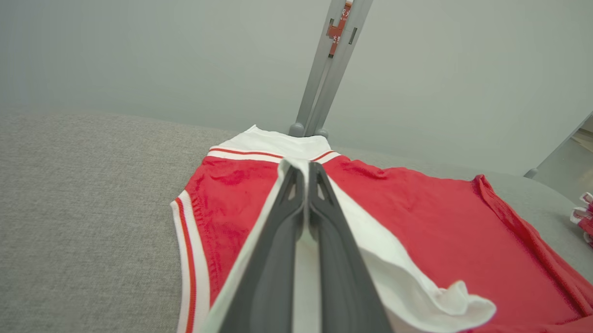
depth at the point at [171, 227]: 17.6 centimeters
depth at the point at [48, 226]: 15.2 centimeters
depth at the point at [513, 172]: 90.3 centimeters
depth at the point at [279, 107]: 60.4 centimeters
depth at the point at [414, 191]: 28.5 centimeters
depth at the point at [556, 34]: 55.7 centimeters
